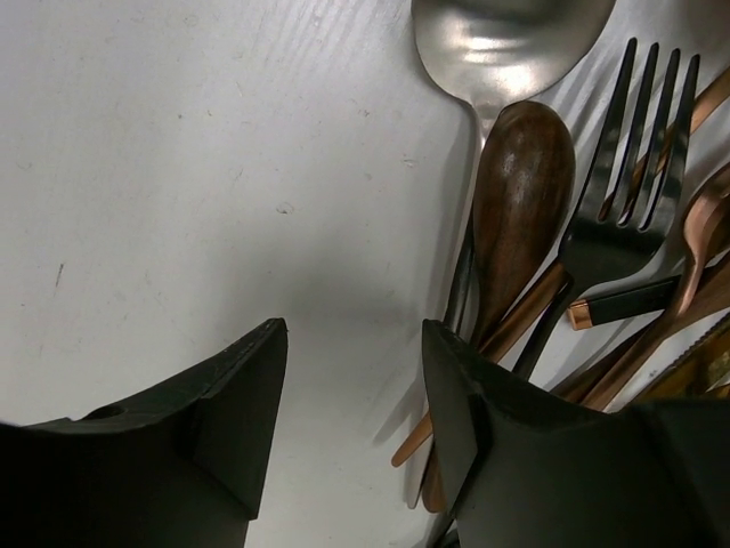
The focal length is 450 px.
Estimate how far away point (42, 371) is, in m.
0.168
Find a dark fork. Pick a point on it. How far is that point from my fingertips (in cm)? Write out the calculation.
Where the fingertips would meet: pixel (350, 329), depth ~ 14.9 cm
Dark fork: pixel (607, 244), depth ~ 12.2 cm
Forward = object depth - fingertip depth = 12.2 - 14.9 = -2.7 cm
Right of the fingertips ~ 7.2 cm
Down from the fingertips ~ -2.6 cm
Total distance = sqrt(forward**2 + right**2 + down**2) = sqrt((-2.7)**2 + 7.2**2 + (-2.6)**2) = 8.1 cm
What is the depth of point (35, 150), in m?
0.134
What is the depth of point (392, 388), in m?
0.170
